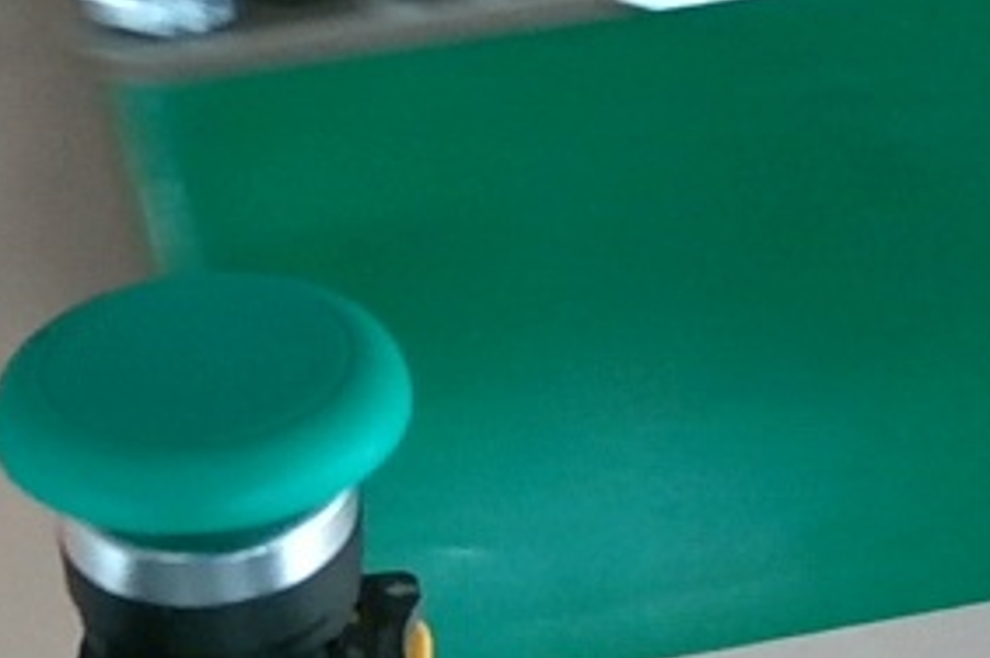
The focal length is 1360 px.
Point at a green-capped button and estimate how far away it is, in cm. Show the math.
Position in the image: (187, 411)
Edge pixels: (10, 473), (395, 345)
Size in pixels = sqrt((395 - 10)^2 + (473 - 345)^2) = 406 px
Physical size ≈ 3.9 cm
Depth = focal length * physical size / size in pixels = 1360 * 3.9 / 406 = 13.1 cm
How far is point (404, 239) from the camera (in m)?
0.218
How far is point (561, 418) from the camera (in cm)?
24.1
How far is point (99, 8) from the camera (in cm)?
19.6
